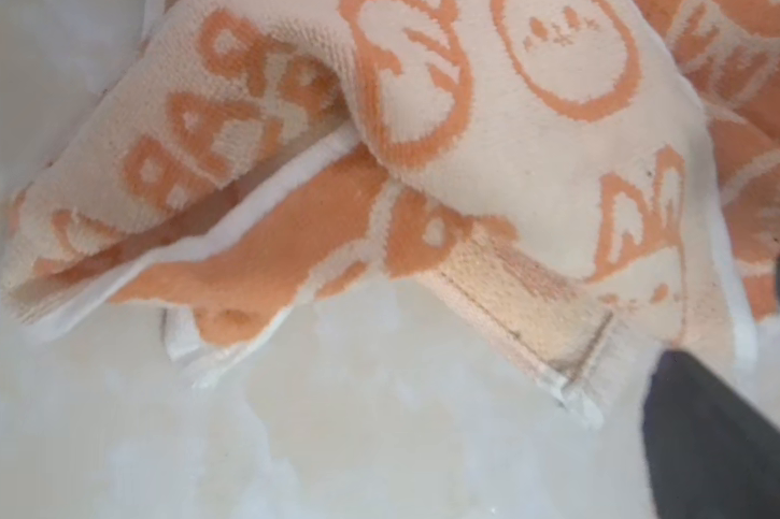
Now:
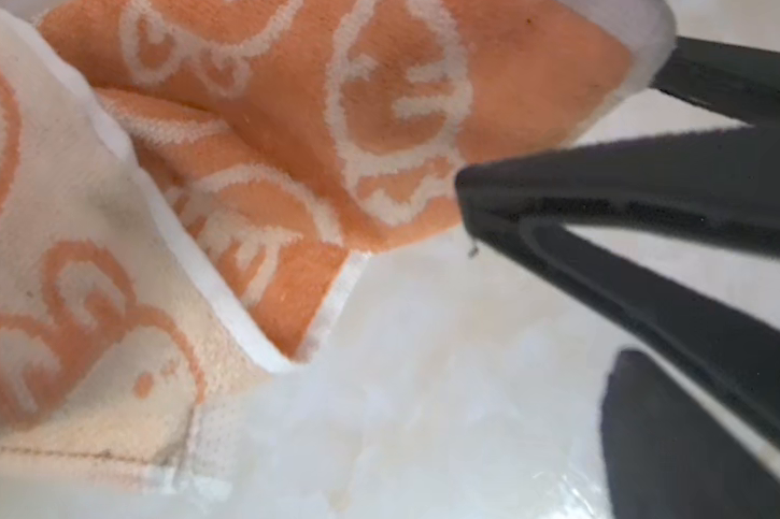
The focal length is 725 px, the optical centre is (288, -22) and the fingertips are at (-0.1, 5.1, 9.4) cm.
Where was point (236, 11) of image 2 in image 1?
[778, 12]
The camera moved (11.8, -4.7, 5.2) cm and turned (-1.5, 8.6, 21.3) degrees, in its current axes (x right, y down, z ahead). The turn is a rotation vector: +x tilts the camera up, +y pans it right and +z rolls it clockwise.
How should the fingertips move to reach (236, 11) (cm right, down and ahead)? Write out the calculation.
Same point in image 1: (778, 12)
Lens distortion: small
With the camera's turn undone = (778, 12) rotated by (1.5, -8.6, -21.3) degrees = (614, -156)
Shift in x = 614 - 236 = 378 px
Pixels from centre = 614 - 288 = 326 px
Depth = (focal length * move right - pixels from centre * move ahead) / shift = (725 * 11.8 - 326 * 5.2) / 378 = (8555 - 1695.2) / 378 = 6859.8 / 378 = 18.1 cm
Right of the camera = (x - centre x) * depth / focal length = (236 - 288) * 18.1 / 725 = -1.3 cm
Down from the camera = (y - centre y) * depth / focal length = (11 - (-22)) * 18.1 / 725 = 0.8 cm
From the fingertips = (right, down, depth) - fingertips = (-1.3, 0.8, 18.1) - (-0.1, 5.1, 9.4) = (-1.2, -4.3, 8.7) cm
Between the fingers? no
